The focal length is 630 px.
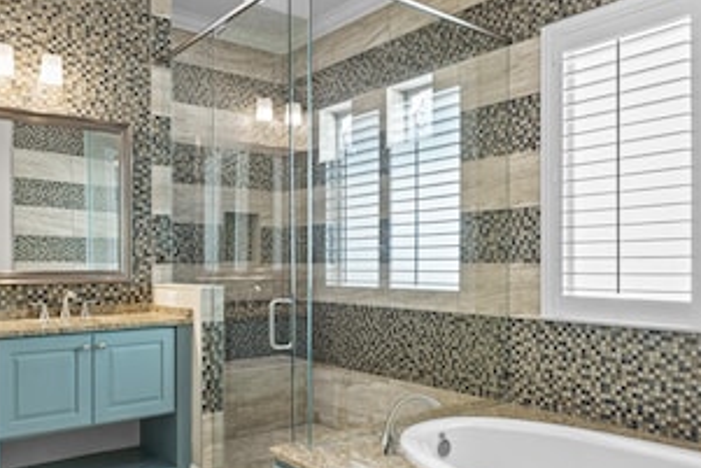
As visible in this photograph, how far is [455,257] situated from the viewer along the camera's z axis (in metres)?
2.99

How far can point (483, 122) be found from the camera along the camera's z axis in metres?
3.06

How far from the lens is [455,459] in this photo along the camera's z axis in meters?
2.54

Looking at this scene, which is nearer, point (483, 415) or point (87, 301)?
point (483, 415)

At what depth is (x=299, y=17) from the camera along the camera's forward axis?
2662 millimetres

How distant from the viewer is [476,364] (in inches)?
120

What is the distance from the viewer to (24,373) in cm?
264

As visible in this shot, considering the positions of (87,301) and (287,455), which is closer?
(287,455)

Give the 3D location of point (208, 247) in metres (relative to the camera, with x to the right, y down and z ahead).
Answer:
(-0.71, 0.07, 3.13)

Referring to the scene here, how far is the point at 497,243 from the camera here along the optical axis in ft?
9.89

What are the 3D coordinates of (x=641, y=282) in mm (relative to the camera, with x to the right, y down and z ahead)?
(1153, 198, 2508)

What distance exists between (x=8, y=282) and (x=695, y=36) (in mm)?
3134

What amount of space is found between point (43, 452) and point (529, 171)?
2.73 meters

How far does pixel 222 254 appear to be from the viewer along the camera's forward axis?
304 cm

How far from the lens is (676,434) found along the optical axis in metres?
2.39

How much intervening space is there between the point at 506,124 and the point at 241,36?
1.32 meters

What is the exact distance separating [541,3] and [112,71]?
2.21 meters

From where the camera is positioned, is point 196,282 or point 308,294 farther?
point 196,282

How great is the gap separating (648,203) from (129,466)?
8.79 ft

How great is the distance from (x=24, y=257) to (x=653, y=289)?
283 centimetres

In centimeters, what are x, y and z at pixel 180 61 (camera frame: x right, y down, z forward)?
(-94, -94, 348)
